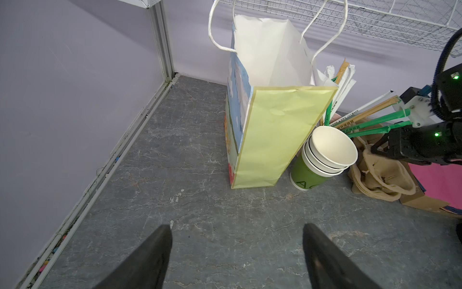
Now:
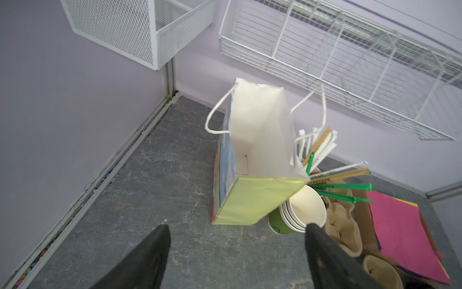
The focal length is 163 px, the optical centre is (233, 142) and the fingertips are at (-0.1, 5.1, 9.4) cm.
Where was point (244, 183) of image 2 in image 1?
[262, 103]
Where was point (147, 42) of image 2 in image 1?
out of view
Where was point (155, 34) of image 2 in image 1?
out of view
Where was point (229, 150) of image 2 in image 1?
[240, 72]
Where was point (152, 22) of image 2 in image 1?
out of view
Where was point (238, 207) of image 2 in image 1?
[257, 152]
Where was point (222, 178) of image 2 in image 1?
[236, 123]
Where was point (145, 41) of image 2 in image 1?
out of view
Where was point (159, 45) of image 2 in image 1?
out of view
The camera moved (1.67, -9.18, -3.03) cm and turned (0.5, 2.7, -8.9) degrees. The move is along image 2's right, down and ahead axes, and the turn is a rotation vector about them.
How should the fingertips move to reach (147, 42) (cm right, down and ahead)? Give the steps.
Same point in image 1: out of view, so can't triangulate
Depth by eye ≈ 23.7 cm
Right of the camera ≈ -12.6 cm
Down from the camera ≈ -13.7 cm
From the fingertips = (right, down, depth) - fingertips = (-12.6, -13.7, 23.7) - (-0.1, 5.1, 9.4) = (-12.5, -18.8, 14.3) cm
Between the fingers? no
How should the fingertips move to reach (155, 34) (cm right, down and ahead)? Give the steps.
Same point in image 1: out of view, so can't triangulate
Depth by eye ≈ 22.6 cm
Right of the camera ≈ -11.0 cm
Down from the camera ≈ -14.0 cm
From the fingertips = (right, down, depth) - fingertips = (-11.0, -14.0, 22.6) - (-0.1, 5.1, 9.4) = (-10.9, -19.1, 13.2) cm
Between the fingers? no
